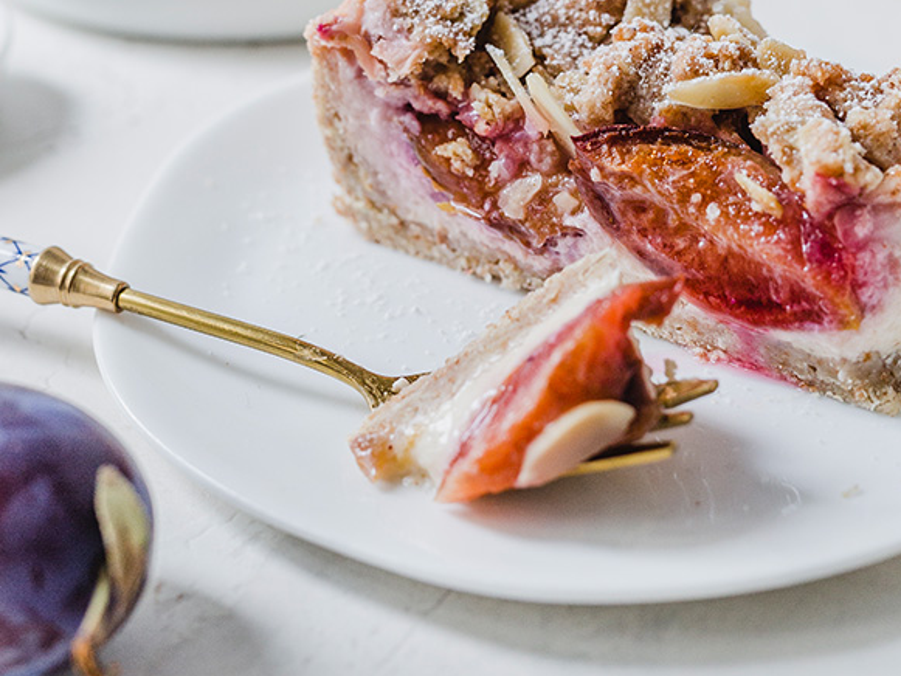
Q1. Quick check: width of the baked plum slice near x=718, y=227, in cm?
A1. 2.3 centimetres.

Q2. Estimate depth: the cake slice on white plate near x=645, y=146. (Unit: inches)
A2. 14.9 inches.

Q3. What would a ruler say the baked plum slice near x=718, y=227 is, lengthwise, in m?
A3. 0.048 metres.

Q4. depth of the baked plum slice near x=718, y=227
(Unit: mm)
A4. 373 millimetres.

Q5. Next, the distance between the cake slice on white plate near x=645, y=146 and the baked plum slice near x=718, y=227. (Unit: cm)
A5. 1.7 centimetres.

